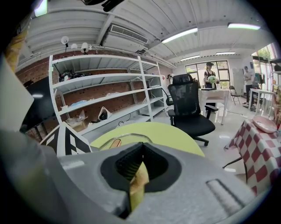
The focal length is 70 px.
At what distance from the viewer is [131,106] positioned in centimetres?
197.5

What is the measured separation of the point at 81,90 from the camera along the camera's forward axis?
1251 millimetres

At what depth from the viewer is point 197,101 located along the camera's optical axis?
889 mm

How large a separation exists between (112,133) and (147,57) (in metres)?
3.242

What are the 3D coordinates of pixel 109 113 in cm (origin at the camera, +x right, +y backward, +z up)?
(-67.2, -129.1, -6.5)

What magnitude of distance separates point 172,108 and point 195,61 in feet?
13.818

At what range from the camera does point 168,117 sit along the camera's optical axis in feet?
7.071

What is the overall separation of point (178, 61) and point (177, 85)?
486.7 centimetres

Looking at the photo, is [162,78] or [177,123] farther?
[162,78]

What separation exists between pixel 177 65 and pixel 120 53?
4.802 metres

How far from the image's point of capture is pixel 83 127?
0.899 m

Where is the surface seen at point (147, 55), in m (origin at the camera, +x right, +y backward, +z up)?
(0.242, -2.431, 2.400)

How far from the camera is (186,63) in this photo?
3930 millimetres

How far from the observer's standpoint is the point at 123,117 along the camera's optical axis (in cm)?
206.6

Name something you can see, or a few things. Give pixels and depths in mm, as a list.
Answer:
- lid [128,137]: 367 mm

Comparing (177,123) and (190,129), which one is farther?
(177,123)

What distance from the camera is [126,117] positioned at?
213.0 cm

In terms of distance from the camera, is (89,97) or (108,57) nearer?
(108,57)
